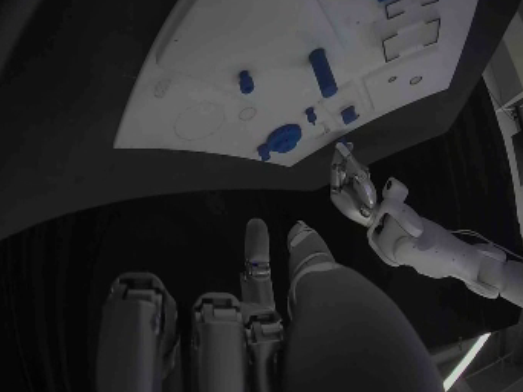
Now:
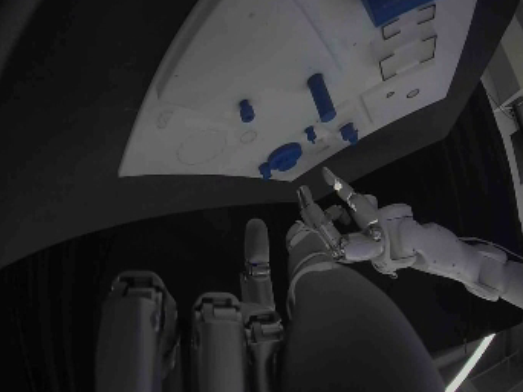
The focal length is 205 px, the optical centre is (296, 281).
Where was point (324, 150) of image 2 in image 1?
[325, 135]
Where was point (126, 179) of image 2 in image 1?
[121, 152]
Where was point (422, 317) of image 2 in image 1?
[418, 313]
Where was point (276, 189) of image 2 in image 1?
[274, 173]
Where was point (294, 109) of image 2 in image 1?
[295, 86]
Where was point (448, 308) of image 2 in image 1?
[445, 305]
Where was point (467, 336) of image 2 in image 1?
[463, 334]
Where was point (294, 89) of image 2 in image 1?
[295, 64]
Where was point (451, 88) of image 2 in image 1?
[454, 79]
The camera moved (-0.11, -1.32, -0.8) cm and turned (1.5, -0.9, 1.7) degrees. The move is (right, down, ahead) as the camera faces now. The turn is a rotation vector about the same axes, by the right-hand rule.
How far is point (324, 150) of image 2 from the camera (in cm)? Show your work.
In image 1: (325, 135)
Lens distortion: too large to triangulate
Depth by eye ~ 39.3 cm
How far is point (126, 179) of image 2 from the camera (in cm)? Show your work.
In image 1: (121, 152)
Lens distortion: too large to triangulate
Depth by eye ~ 19.0 cm
